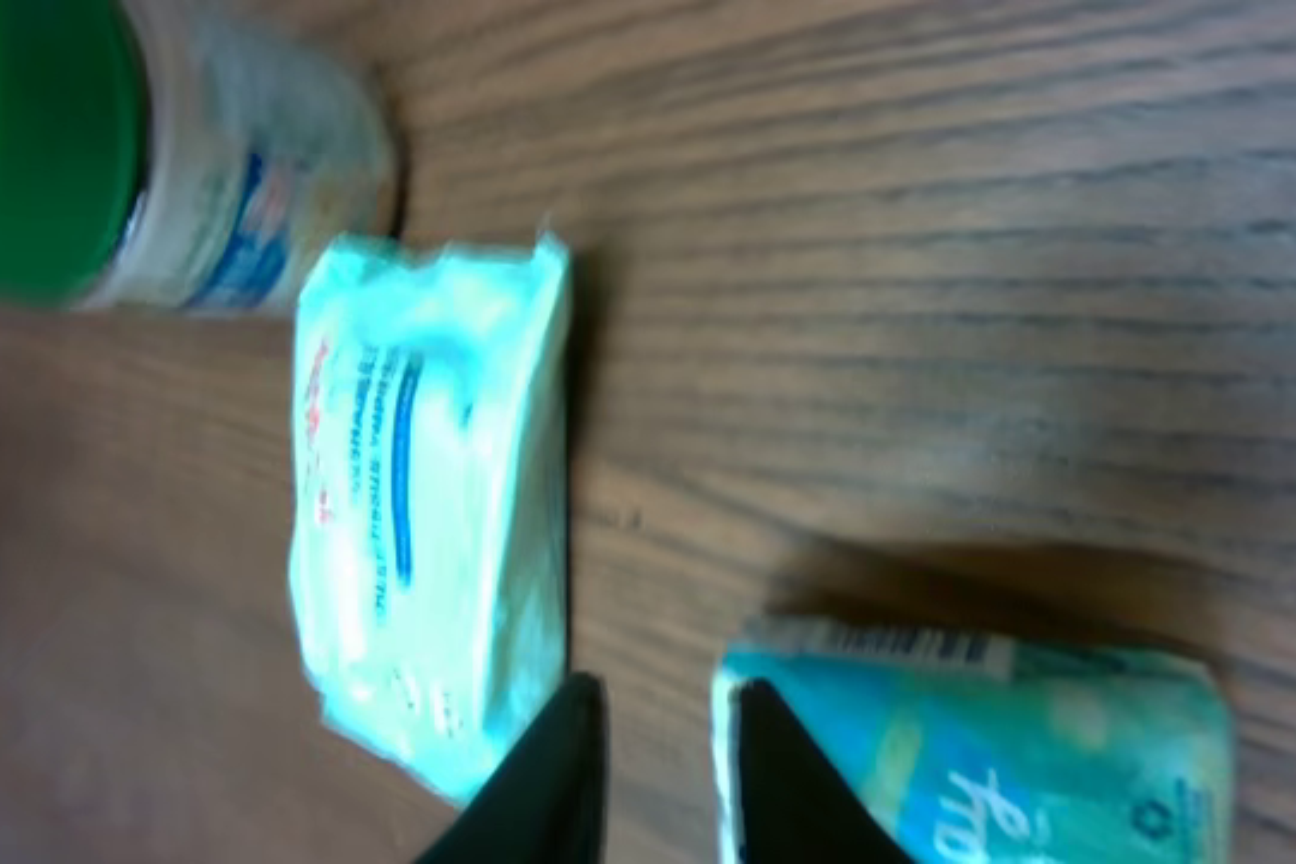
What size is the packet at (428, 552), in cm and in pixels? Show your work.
True span ≈ 12.1 cm
Edge pixels: (425, 783), (433, 257)
Span in the image = √((433 − 425)² + (783 − 257)²) = 526 px
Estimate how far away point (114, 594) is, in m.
0.275
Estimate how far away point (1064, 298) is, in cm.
12.5
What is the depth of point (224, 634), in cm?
24.4
